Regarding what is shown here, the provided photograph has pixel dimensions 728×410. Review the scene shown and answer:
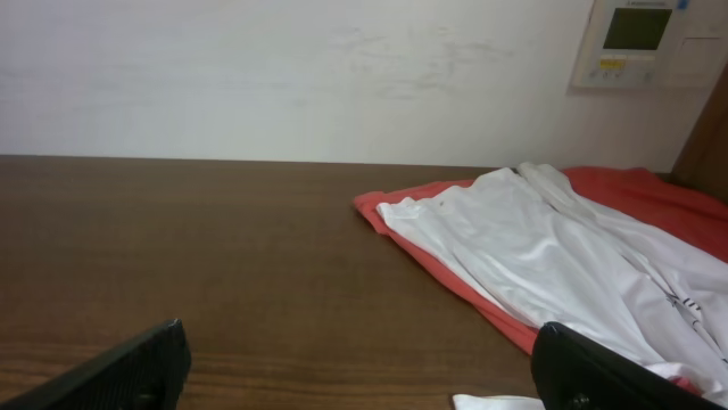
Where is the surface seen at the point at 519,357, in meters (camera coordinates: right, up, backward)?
(0.129, -0.124, -0.298)

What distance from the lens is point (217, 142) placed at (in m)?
0.61

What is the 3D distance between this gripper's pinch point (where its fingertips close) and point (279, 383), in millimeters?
210

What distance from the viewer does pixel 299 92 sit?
578 millimetres

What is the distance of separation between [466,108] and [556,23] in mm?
171

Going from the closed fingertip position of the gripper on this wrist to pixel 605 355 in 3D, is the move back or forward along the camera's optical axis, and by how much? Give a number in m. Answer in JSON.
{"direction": "back", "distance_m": 0.023}

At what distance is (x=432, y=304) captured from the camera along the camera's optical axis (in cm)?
34.7

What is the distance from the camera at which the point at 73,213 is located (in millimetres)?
468

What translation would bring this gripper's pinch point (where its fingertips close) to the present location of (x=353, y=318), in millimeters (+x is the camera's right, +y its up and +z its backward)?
(-6, -67, -234)

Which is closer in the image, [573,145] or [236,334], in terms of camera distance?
[236,334]

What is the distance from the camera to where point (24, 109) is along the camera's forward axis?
1.906ft

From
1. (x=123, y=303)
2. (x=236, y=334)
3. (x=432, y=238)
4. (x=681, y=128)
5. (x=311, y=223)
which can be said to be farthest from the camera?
(x=681, y=128)

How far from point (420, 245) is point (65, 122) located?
23.66 inches

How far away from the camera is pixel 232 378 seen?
0.27 meters

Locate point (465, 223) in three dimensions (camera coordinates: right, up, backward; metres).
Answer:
(0.129, -0.025, -0.453)

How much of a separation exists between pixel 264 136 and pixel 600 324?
516 millimetres

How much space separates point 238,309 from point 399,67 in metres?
0.42

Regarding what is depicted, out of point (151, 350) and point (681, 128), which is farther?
point (681, 128)

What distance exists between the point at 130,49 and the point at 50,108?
0.573 ft

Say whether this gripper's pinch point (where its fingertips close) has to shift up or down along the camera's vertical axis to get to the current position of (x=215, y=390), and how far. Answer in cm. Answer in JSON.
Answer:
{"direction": "down", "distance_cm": 9.9}

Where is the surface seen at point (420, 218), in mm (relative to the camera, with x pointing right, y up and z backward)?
(73, -18, -453)

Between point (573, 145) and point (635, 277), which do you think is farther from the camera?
point (573, 145)

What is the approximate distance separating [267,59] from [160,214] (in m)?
0.27

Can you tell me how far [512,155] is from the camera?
24.98 inches

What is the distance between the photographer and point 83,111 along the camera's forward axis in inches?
22.98

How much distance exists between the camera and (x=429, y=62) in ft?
1.83

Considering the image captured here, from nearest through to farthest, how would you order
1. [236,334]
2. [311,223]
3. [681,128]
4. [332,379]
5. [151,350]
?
[151,350] < [332,379] < [236,334] < [311,223] < [681,128]
